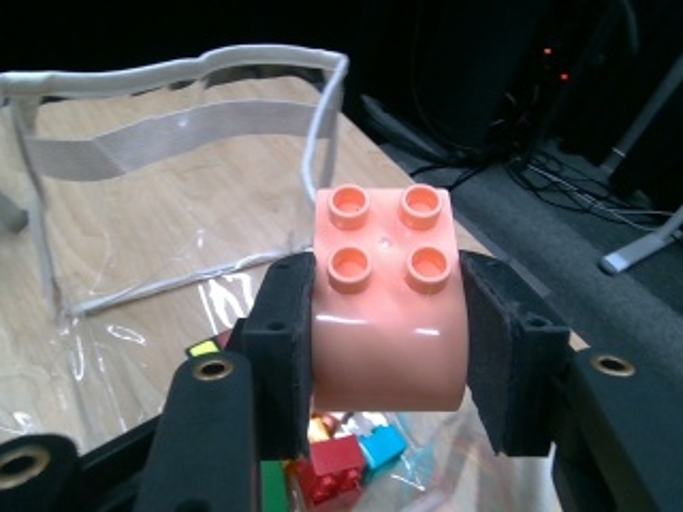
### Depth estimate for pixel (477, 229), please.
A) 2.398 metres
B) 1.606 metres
B)

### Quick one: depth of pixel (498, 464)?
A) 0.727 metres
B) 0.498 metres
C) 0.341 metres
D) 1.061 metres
C)

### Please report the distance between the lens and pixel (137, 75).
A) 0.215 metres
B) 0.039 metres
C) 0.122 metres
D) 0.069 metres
A)

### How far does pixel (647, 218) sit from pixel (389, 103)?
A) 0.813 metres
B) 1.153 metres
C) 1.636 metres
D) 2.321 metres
B)

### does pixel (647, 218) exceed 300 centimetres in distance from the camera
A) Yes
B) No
B)

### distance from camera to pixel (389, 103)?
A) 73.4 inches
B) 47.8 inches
A)

